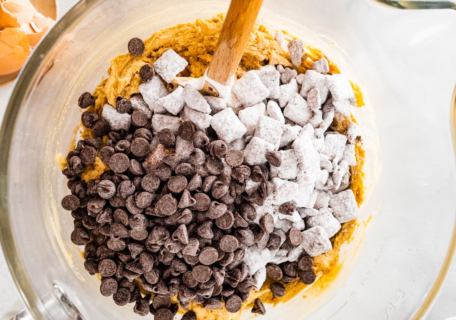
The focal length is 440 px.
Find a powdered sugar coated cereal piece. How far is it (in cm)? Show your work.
Pixel: (250, 89)
Opposite edges: (242, 76), (258, 102)
Apparent span = √((258 - 242)² + (102 - 76)²) = 31 px
Real span ≈ 2.1 cm
Distance = focal length · real span / apparent span = 440 · 2.1 / 31 = 29.8 cm
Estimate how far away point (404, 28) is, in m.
0.31
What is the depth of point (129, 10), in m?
0.30
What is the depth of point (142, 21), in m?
0.31
